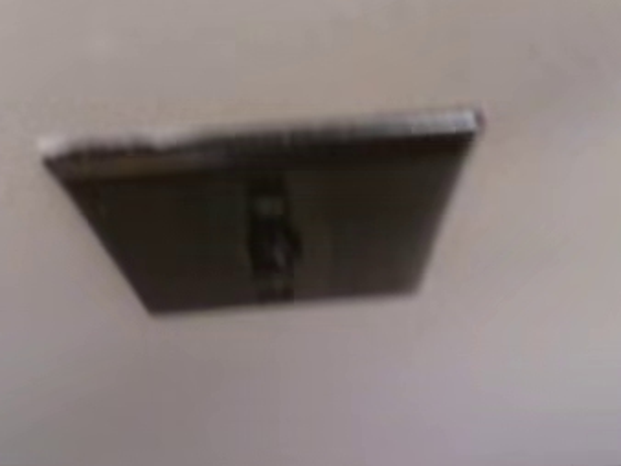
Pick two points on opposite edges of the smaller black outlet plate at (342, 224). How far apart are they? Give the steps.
True span ≈ 7.0 cm
Edges: (92, 227), (448, 200)
Apparent span = √((448 − 92)² + (227 − 200)²) = 357 px
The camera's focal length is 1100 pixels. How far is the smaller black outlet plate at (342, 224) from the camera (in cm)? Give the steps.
Distance = focal length × true span ÷ apparent span = 1100 × 7.0 ÷ 357 = 21.6 cm
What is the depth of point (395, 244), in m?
0.24
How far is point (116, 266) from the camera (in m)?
0.25
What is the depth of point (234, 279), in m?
0.26
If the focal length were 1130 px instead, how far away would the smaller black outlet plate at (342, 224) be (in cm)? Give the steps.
Distance = focal length × true span ÷ apparent span = 1130 × 7.0 ÷ 357 = 22.2 cm
